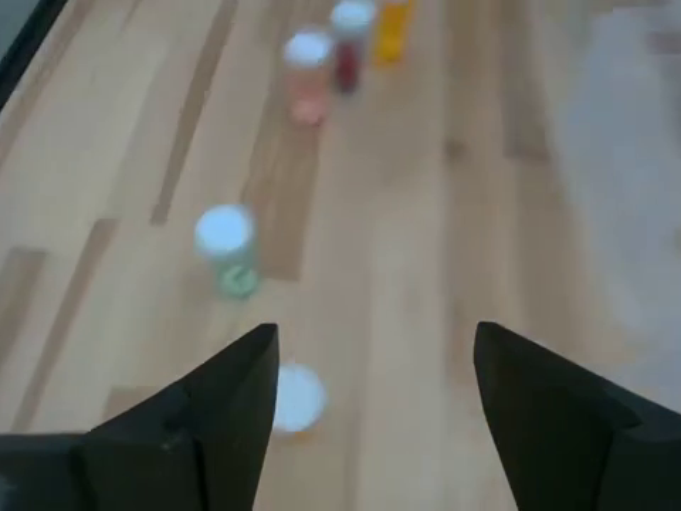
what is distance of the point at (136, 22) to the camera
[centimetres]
37.1 centimetres

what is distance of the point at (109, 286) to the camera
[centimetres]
26.4 centimetres

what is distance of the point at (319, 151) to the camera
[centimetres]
32.3 centimetres

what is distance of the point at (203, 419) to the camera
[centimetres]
6.5 centimetres

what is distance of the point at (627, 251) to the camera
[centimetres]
30.3 centimetres

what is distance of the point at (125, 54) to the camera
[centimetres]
35.3 centimetres

